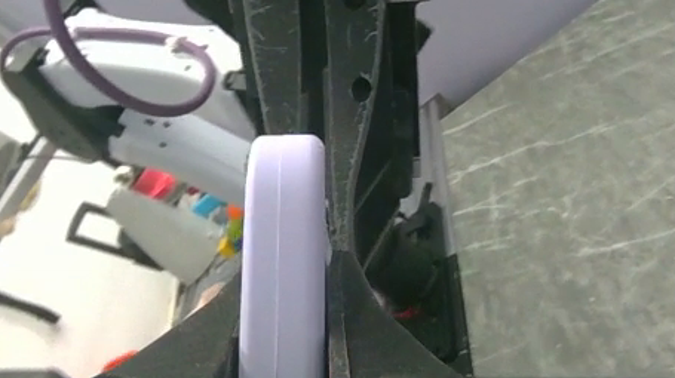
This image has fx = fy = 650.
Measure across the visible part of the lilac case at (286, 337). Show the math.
Actual span ≈ 1.2 cm
Endpoints: (240, 336), (323, 338)
Span in pixels = √((323 - 240)² + (338 - 336)²) = 83 px
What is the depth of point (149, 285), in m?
3.008
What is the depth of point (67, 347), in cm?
262.3
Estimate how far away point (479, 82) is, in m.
0.834
